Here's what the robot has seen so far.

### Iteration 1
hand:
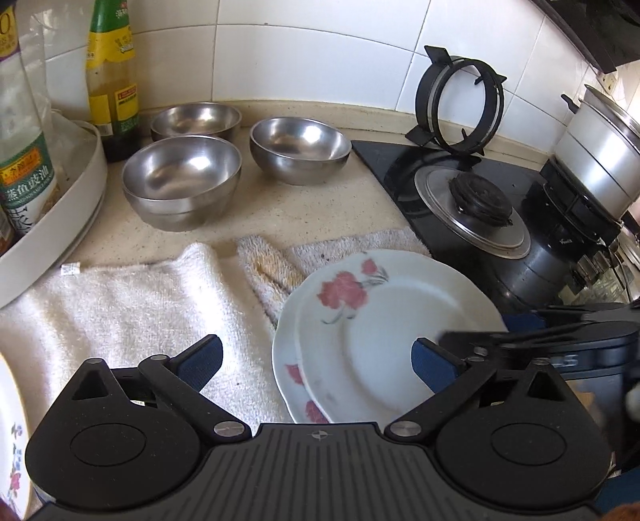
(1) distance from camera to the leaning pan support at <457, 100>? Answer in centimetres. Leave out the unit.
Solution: 48.9
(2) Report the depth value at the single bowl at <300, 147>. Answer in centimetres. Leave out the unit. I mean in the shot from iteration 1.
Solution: 33.8

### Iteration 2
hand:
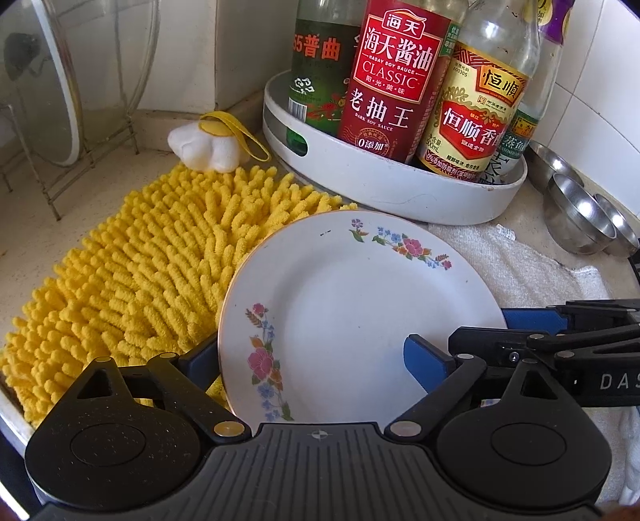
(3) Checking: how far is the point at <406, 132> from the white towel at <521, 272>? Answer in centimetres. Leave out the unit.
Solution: 15.7
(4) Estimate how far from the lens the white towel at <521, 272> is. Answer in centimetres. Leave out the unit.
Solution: 22.1

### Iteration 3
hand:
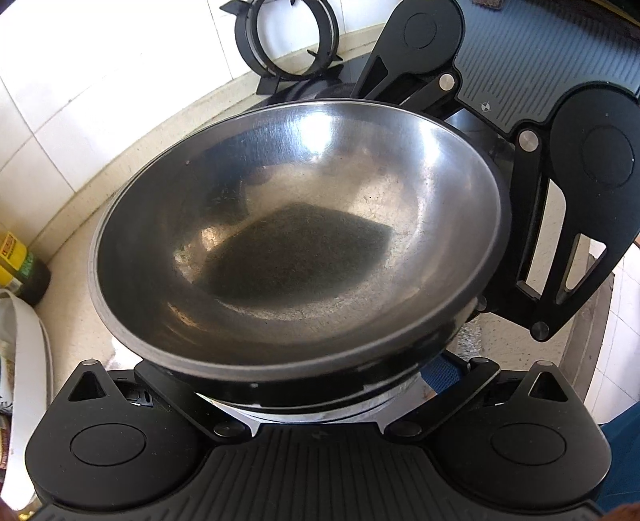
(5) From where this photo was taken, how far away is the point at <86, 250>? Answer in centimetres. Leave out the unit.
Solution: 27.7
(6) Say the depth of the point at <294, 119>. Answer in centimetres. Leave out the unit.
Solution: 13.9
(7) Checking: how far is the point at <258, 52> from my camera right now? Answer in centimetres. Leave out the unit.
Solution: 32.8
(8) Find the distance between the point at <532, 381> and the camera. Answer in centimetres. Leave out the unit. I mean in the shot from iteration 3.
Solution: 6.7
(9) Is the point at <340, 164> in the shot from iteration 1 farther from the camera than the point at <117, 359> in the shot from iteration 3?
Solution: Yes.
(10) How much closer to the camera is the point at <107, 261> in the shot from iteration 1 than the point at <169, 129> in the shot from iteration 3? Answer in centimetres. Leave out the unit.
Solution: 12.7
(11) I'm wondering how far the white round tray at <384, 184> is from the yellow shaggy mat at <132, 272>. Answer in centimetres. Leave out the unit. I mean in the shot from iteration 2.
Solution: 17.6
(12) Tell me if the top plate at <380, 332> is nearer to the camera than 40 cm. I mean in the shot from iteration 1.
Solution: Yes.
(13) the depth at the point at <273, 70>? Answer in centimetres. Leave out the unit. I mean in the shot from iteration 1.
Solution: 36.4
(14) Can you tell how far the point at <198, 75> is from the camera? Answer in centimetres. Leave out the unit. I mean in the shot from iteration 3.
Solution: 33.8
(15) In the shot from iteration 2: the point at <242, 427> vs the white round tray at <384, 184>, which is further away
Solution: white round tray at <384, 184>
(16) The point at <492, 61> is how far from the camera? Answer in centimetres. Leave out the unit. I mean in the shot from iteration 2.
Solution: 12.7
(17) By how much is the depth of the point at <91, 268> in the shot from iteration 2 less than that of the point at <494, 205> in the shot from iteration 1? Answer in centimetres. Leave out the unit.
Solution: 19.8
